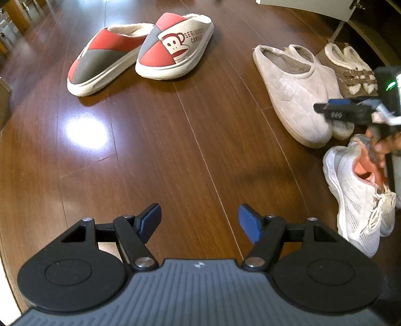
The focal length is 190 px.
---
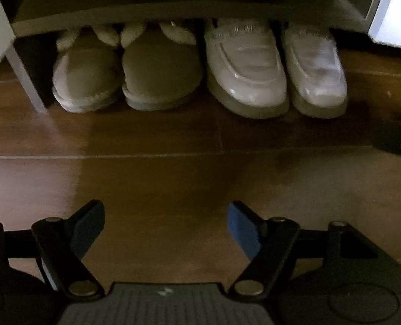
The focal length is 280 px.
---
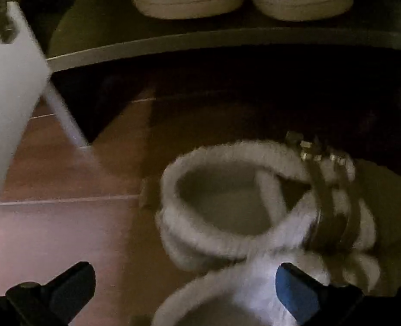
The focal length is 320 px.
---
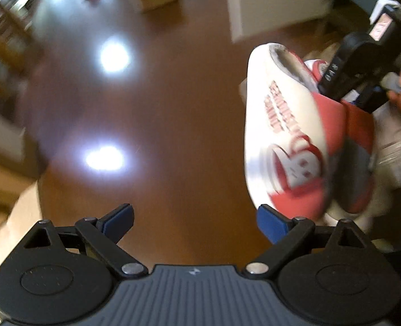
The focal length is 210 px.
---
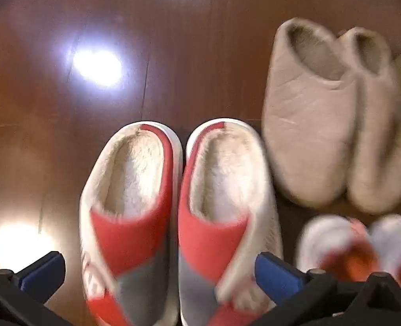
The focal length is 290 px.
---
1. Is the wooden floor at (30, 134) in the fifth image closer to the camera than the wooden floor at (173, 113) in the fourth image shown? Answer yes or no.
yes
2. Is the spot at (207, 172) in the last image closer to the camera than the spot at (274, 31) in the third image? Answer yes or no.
no
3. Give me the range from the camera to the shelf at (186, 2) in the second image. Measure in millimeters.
235 millimeters
